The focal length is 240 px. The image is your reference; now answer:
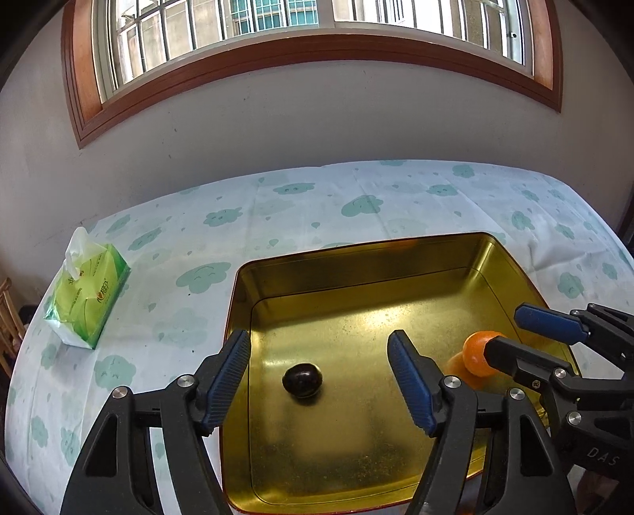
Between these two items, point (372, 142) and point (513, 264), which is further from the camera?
point (372, 142)

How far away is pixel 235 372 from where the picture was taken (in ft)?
0.303

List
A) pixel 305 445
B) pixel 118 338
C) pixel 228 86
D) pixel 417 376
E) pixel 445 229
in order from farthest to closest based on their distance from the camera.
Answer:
pixel 228 86
pixel 445 229
pixel 118 338
pixel 305 445
pixel 417 376

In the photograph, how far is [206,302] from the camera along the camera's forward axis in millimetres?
226

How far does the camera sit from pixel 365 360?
0.174m

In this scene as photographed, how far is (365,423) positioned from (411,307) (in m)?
0.108

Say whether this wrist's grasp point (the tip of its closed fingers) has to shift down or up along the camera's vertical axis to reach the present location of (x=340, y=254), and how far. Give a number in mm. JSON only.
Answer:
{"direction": "up", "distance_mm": 46}

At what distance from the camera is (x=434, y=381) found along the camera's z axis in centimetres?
7.2

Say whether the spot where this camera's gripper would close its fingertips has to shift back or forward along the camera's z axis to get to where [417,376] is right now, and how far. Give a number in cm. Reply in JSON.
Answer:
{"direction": "back", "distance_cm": 5.4}

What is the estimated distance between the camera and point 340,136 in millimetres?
508

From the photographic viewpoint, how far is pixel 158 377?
167 millimetres

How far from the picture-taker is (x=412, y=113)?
46.3cm

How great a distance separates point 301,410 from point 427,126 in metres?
0.627

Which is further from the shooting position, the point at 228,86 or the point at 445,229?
the point at 228,86

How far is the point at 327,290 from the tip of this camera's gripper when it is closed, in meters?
0.095

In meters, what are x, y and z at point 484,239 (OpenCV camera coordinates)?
(0.160, -0.028, 0.194)

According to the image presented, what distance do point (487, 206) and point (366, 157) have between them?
32.5cm

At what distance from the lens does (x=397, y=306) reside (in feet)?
0.674

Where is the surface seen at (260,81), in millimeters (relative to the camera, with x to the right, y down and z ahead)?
(-125, -409, 406)

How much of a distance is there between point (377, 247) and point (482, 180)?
1.216ft

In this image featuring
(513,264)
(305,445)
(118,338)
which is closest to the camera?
(305,445)

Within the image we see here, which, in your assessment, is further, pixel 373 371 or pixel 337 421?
pixel 373 371

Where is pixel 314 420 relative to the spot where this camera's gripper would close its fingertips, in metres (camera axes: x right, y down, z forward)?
(-0.002, 0.069, 0.013)

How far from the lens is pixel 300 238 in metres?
0.288

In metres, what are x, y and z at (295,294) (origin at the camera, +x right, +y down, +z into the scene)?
(-0.021, 0.024, 0.221)

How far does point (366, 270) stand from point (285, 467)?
171 mm

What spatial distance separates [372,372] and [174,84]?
0.657 metres
